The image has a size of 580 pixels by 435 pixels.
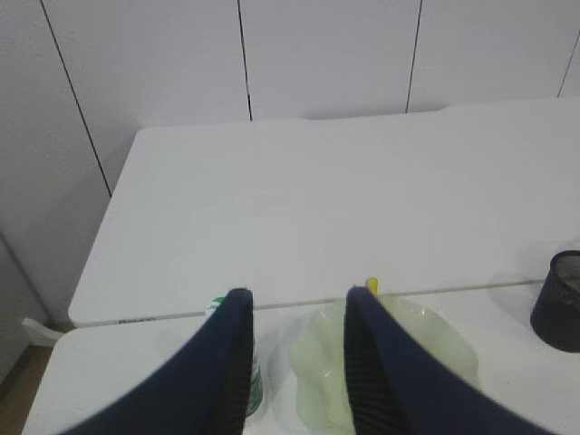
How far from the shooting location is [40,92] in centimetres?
102.7

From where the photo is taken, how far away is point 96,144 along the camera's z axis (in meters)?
1.118

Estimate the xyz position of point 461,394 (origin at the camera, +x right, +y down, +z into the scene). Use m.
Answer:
(0.027, 0.030, 0.071)

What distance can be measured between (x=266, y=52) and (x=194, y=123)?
0.829 feet

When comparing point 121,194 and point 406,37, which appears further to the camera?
point 406,37

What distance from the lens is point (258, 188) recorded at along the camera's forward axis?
895 millimetres

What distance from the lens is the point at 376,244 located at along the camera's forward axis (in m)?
0.753

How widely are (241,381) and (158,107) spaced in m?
1.049

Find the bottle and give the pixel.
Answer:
(256, 385)

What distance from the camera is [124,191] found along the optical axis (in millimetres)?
901

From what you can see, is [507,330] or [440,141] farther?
[440,141]

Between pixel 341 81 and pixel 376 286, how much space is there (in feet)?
2.103

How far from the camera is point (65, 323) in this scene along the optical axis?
1531mm

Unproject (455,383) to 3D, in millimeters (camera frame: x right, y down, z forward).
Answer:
(27, 30, 75)

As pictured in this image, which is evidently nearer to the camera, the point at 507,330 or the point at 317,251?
the point at 507,330

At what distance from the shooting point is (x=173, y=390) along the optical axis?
0.073 m

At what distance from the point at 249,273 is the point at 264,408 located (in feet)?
0.728

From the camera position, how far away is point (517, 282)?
67.3 centimetres
